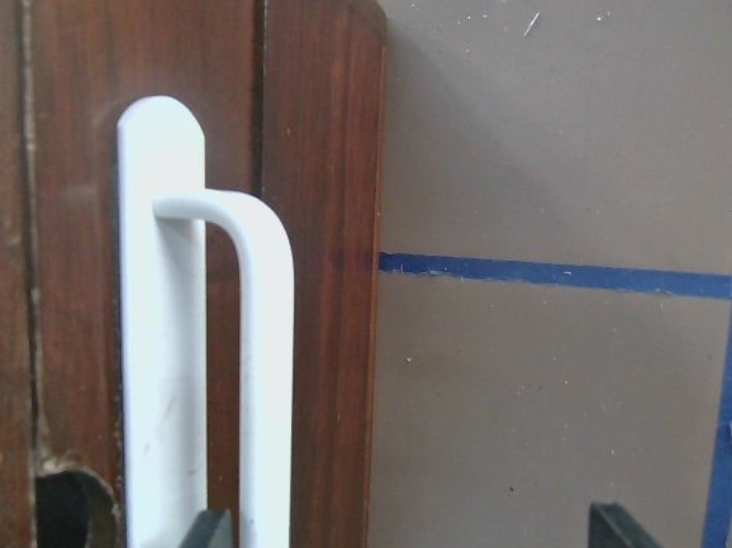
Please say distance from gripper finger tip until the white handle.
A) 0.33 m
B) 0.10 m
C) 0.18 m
B)
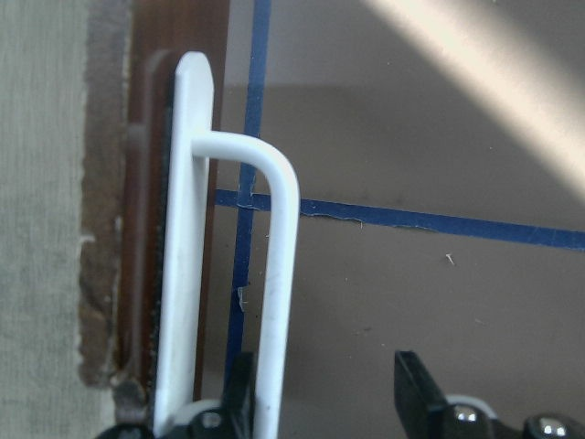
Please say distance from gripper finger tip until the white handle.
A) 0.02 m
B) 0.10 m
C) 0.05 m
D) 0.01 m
B)
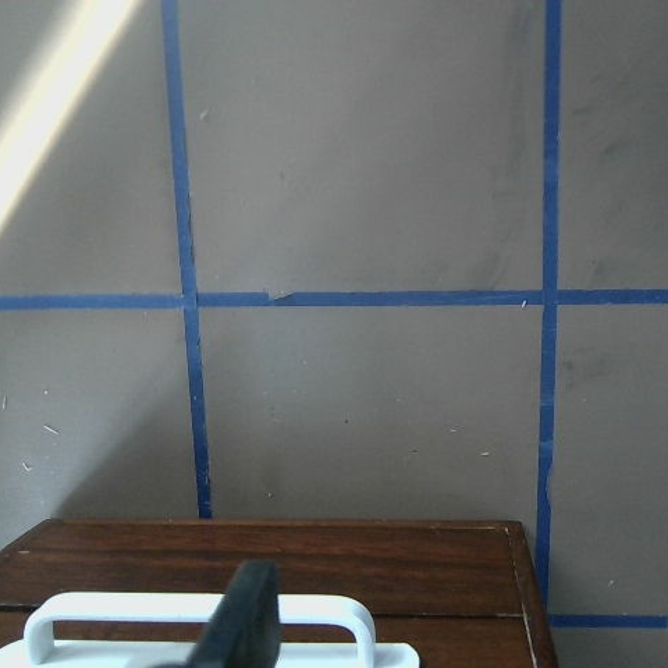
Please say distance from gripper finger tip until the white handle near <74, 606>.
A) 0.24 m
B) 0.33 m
A)
